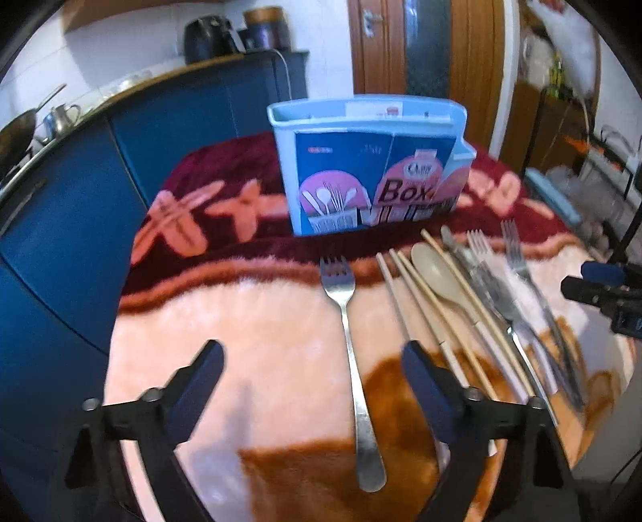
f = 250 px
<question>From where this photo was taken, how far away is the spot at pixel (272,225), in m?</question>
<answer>0.253 metres.</answer>
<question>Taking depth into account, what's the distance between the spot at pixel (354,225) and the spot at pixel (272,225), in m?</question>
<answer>0.085 metres.</answer>
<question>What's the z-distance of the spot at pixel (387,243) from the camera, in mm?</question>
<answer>216 millimetres.</answer>
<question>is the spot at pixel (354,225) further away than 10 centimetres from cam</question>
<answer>Yep.</answer>
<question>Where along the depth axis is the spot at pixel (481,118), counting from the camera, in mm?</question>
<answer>984 millimetres.</answer>
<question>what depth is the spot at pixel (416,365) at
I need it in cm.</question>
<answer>9.0 centimetres.</answer>
